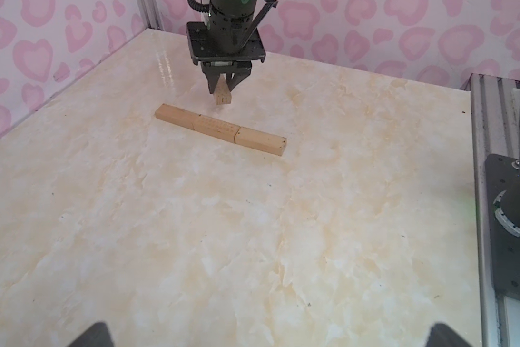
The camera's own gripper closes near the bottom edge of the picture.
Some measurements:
the plain wood block at (x=210, y=126) separation from fingertips (m): 0.429
the plain wooden block at (x=251, y=138) separation from fingertips (m): 0.397
